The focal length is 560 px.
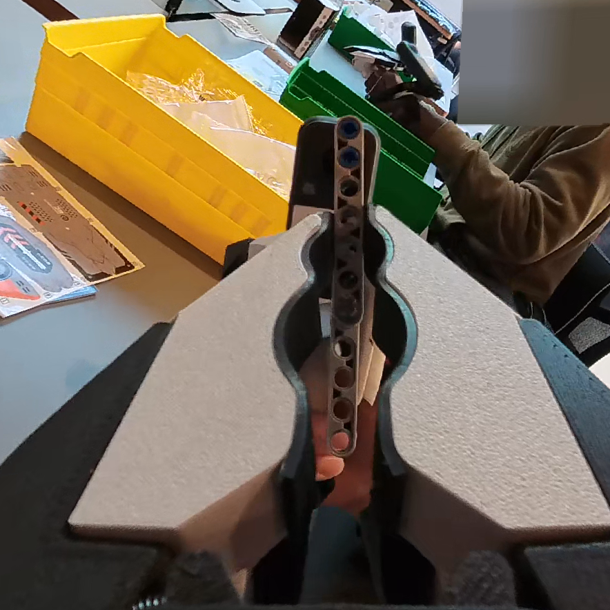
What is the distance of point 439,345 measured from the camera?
0.293 ft

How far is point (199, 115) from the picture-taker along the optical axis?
57.0 centimetres

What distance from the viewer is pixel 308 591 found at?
0.343 m

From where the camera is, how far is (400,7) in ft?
11.841

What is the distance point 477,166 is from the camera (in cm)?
100.3

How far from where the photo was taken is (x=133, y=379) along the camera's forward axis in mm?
88
